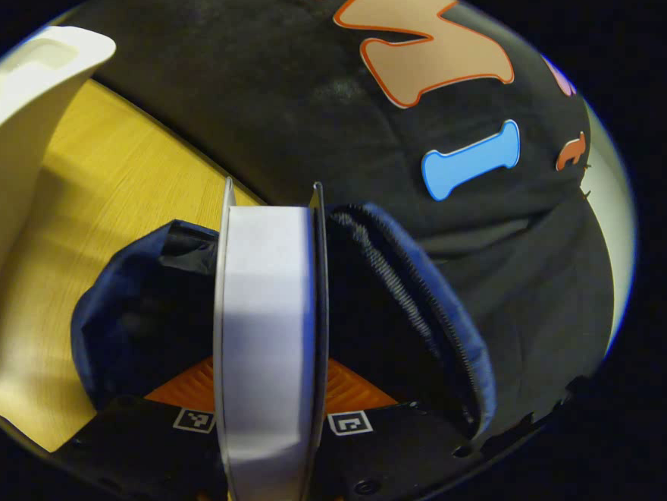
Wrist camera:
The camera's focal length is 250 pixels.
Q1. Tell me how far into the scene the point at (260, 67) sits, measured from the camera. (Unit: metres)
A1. 0.225 m

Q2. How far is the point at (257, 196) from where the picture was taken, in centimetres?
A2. 47.5 cm

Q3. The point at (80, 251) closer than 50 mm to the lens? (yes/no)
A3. no

